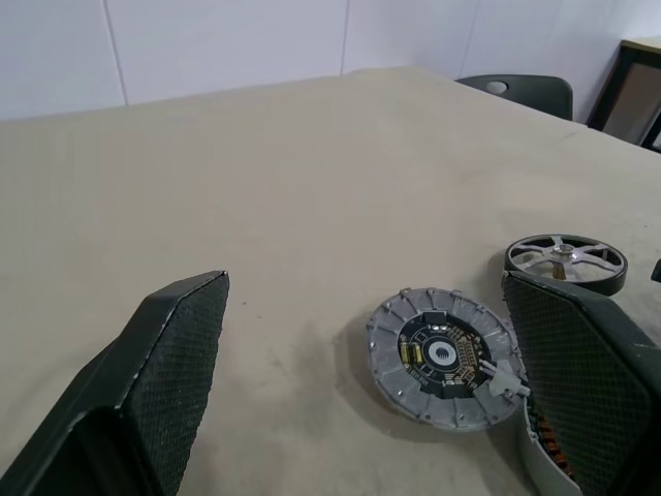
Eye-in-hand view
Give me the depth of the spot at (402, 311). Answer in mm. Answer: 229
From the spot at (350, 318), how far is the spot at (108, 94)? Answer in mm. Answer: 532
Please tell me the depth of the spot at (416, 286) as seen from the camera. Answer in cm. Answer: 29.6
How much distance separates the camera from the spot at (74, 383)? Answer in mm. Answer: 62
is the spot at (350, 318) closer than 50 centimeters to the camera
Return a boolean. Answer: true
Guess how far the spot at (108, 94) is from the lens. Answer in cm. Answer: 57.8
